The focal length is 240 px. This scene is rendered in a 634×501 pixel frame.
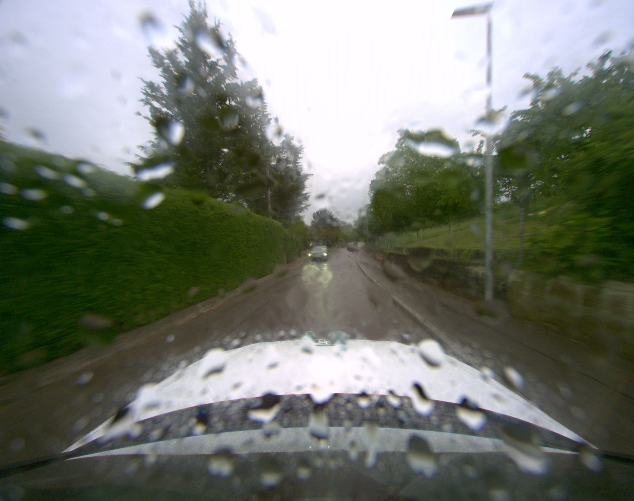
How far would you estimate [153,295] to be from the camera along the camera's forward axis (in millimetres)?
4194

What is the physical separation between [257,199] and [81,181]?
63.9 feet

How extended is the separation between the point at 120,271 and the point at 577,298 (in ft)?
22.1

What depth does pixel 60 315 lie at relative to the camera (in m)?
2.87

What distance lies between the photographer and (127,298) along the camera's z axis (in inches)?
146

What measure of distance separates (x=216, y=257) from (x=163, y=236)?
2062 millimetres

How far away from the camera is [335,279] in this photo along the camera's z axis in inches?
442

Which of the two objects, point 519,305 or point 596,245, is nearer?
point 596,245

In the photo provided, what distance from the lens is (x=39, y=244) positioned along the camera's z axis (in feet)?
8.85

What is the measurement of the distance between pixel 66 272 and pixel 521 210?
7190mm

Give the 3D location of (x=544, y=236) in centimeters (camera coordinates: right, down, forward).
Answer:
(354, -19, 377)

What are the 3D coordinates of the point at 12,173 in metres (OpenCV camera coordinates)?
(-3.20, -0.77, 2.45)

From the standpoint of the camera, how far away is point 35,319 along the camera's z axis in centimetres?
267

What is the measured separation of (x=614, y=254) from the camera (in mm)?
2987

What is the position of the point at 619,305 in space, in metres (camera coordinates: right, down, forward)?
(3.64, 0.68, 2.89)

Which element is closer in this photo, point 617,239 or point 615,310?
point 615,310

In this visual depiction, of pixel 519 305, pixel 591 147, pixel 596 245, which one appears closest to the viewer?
pixel 591 147

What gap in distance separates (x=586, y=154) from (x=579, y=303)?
2.15m

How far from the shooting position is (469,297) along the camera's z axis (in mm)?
5930

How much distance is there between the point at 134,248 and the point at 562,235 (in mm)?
6771

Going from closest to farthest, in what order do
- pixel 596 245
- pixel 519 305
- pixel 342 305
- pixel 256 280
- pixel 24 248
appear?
pixel 24 248
pixel 596 245
pixel 519 305
pixel 342 305
pixel 256 280

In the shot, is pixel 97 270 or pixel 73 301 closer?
pixel 73 301

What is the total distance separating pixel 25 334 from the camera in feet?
8.63
